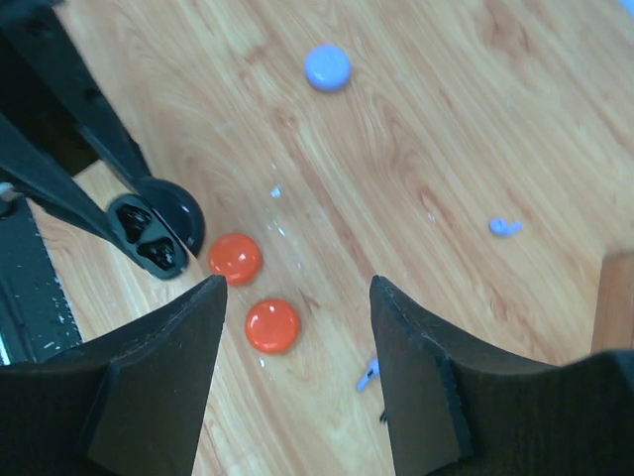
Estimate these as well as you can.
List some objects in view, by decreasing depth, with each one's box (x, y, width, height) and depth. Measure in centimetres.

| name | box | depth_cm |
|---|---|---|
| small blue plastic piece | [304, 45, 48, 47] | 41.0 |
| small blue plastic piece | [489, 218, 34, 19] | 38.4 |
| red round disc | [208, 233, 55, 53] | 35.8 |
| brown wooden block | [591, 251, 43, 101] | 34.5 |
| red round disc | [245, 298, 56, 56] | 34.2 |

